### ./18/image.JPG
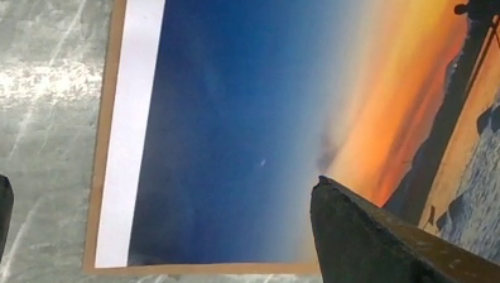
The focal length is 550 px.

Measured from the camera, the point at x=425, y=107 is 0.296m away.
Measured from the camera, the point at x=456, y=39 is 0.282m away.
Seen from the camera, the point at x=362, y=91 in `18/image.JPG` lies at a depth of 0.280m.
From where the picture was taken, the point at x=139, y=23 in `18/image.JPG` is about 0.230m away.
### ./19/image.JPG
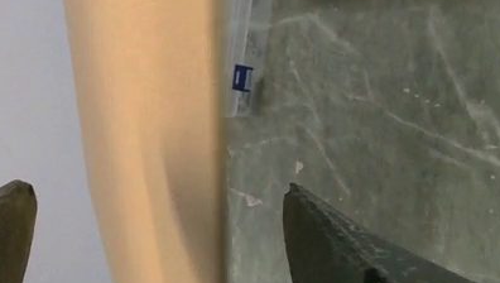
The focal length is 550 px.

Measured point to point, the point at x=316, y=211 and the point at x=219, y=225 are 0.021m apart.
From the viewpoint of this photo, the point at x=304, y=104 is 0.539m away.
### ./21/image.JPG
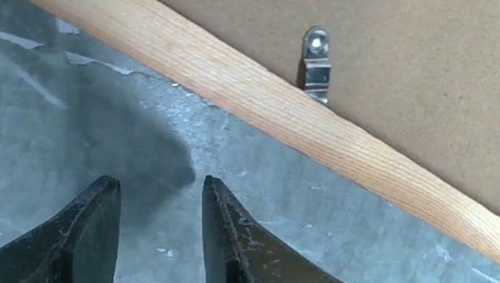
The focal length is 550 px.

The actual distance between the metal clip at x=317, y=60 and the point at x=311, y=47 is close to 0.004m.
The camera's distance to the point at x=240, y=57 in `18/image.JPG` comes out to 0.252m.
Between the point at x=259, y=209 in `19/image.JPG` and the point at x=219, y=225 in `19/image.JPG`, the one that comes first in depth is the point at x=219, y=225 in `19/image.JPG`.
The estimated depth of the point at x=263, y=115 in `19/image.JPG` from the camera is 0.590m.
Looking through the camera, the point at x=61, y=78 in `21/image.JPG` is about 0.133m away.
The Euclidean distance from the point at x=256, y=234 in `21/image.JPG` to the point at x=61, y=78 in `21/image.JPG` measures 0.067m.
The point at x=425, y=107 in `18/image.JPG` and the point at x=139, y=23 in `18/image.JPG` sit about 0.156m from each other.
